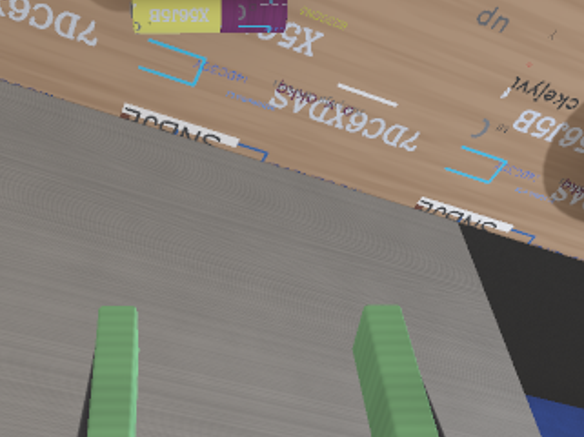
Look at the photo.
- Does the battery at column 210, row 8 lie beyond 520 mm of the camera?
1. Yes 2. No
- 2
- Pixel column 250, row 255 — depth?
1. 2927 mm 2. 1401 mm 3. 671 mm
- 3
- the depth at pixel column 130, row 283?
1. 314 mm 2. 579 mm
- 2
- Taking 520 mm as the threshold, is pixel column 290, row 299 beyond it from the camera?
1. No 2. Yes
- 2
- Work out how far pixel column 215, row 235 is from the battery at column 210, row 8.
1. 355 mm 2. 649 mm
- 1
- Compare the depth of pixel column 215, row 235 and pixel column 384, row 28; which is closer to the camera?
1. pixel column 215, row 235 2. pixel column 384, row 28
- 2
